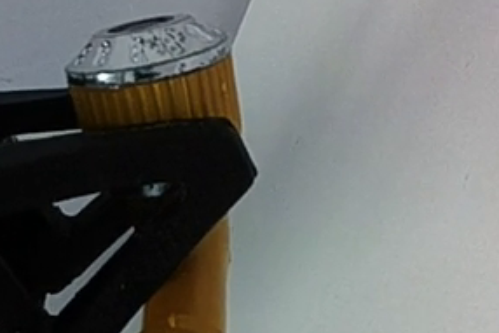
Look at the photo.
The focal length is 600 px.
[request] Moving the silver cap at (161,47) which way, right or left, would make it less off-centre in the picture?
[reply] right
[request] If the robot was trying to centre the silver cap at (161,47), did its aim overshoot to the right?
[reply] yes
